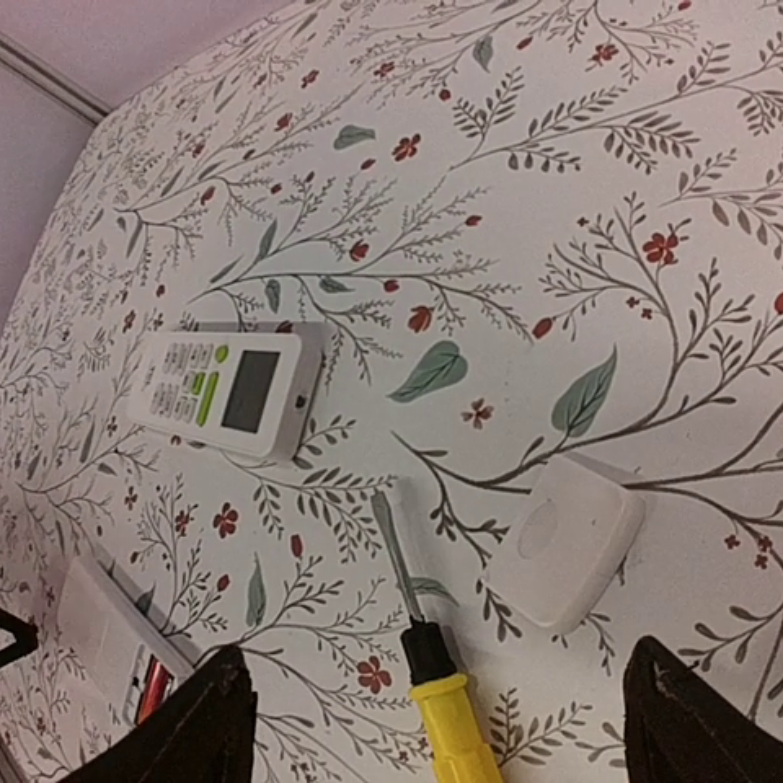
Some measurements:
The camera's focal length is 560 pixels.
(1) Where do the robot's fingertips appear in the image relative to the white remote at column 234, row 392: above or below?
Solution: below
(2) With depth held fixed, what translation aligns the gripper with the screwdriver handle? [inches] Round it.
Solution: 0 inches to the right; 3 inches down
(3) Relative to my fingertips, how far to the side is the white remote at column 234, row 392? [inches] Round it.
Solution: 4 inches to the left
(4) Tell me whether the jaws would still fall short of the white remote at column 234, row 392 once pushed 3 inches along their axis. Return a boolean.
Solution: true
